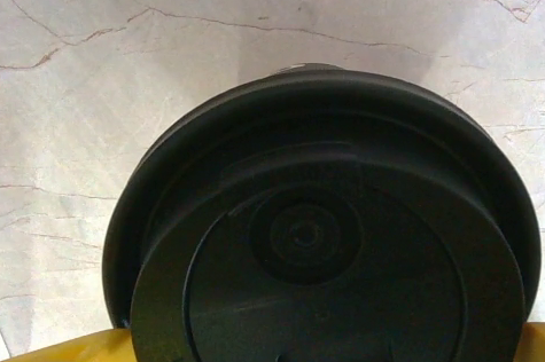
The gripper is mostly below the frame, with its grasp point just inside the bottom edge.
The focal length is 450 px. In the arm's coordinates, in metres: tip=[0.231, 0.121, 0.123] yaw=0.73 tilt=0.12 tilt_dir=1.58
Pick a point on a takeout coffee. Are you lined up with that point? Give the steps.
Takeout coffee: at (325, 282)
Spot straight below the gripper: (326, 351)
Gap right in the image ≈ -0.001 m
Gap up in the image ≈ 0.020 m
Image right, in the arm's axes = (cos(yaw), sin(yaw)) = (cos(0.73), sin(0.73)) = (0.745, 0.667)
Image up, in the arm's axes = (-sin(yaw), cos(yaw)) = (-0.667, 0.745)
Move = gap right × image right + gap up × image up = -0.001 × (0.745, 0.667) + 0.020 × (-0.667, 0.745) = (-0.014, 0.014) m
Target = tip + move = (0.231, 0.121) + (-0.014, 0.014) = (0.217, 0.135) m
Length of the move = √((-0.014)² + 0.014²) = 0.01980 m
Lined up (within 0.02 m)? 0.01980 < 0.02, so yes
